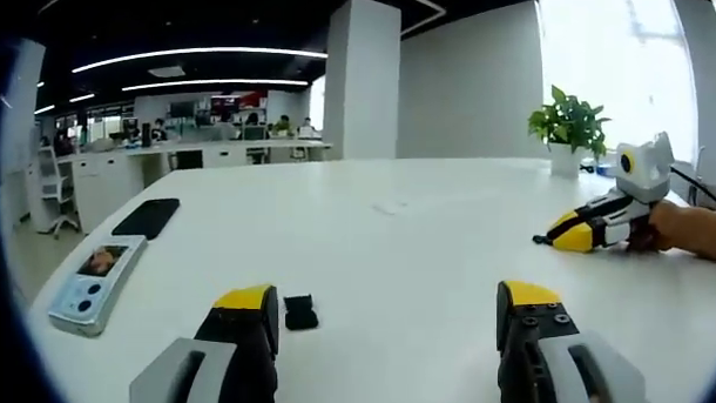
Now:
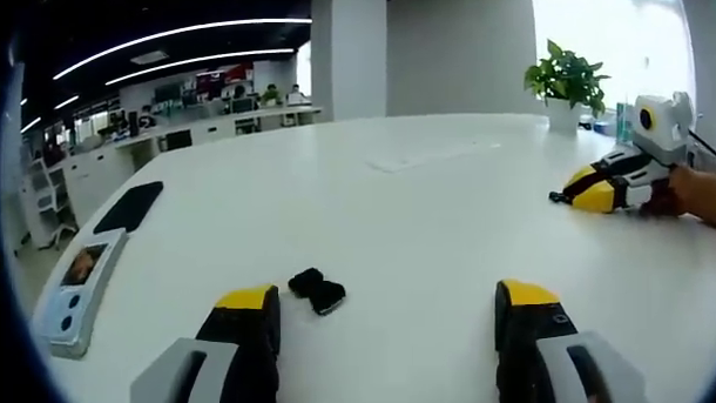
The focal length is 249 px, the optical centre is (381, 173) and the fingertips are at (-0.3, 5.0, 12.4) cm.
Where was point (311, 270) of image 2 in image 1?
[307, 297]
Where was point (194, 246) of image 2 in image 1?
[209, 261]
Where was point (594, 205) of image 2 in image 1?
[574, 244]
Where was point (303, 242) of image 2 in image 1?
[304, 269]
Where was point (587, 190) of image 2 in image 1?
[567, 232]
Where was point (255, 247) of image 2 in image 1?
[263, 268]
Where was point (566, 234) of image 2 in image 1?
[548, 271]
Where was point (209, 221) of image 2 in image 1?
[224, 242]
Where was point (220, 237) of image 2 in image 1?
[233, 257]
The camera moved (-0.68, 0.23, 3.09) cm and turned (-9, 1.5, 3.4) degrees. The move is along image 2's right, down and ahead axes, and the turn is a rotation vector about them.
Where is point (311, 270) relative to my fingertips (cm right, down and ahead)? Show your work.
Match in image 1: (307, 297)
Lens distortion: too large to triangulate
Estimated depth ~ 13.1 cm
Right of the camera ~ -4.0 cm
Down from the camera ~ 5.5 cm
Offset = (right, down, depth) - fingertips = (-4.0, 5.5, 13.1) - (-0.3, 5.0, 12.4) = (-3.7, 0.5, 0.7) cm
Between the fingers? maybe
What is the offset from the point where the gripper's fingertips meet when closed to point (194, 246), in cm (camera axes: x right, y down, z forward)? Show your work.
Match in image 1: (209, 261)
Lens distortion: too large to triangulate
Estimated depth ~ 15.3 cm
Right of the camera ~ -15.1 cm
Down from the camera ~ 5.8 cm
Offset = (right, down, depth) - fingertips = (-15.1, 5.8, 15.3) - (-0.3, 5.0, 12.4) = (-14.8, 0.8, 2.9) cm
Between the fingers? no
